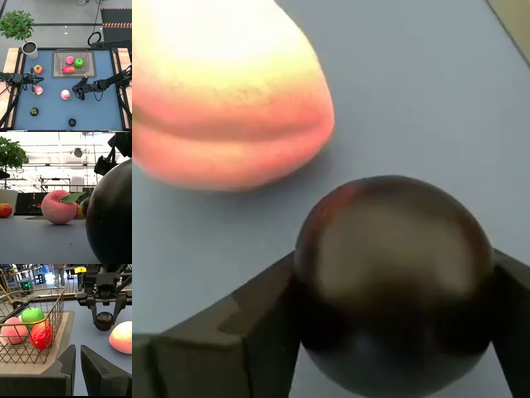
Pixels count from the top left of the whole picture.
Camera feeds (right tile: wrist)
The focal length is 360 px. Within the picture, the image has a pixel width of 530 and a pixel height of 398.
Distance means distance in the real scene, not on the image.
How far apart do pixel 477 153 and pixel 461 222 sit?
9.1cm

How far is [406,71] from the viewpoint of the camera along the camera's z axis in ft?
0.625

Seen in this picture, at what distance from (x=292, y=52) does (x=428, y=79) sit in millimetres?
97

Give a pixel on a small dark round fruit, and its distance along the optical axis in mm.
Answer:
(393, 275), 75 mm

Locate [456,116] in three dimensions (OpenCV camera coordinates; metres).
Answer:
(0.062, -0.041, 0.172)

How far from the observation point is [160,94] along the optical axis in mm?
107

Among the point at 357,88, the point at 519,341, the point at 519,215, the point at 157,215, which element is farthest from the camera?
the point at 357,88

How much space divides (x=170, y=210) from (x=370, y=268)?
0.122 metres

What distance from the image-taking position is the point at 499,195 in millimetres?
150

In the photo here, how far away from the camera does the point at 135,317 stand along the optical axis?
145 mm

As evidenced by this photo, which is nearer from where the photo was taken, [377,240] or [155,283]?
[377,240]

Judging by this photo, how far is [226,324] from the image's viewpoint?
0.205ft

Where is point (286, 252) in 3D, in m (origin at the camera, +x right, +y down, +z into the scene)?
(-0.018, 0.022, 0.150)

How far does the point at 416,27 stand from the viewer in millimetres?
206

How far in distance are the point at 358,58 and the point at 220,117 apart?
0.114 metres

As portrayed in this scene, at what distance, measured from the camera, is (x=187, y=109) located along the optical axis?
109 mm

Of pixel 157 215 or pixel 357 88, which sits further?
pixel 357 88

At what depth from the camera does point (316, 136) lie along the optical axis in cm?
13.3
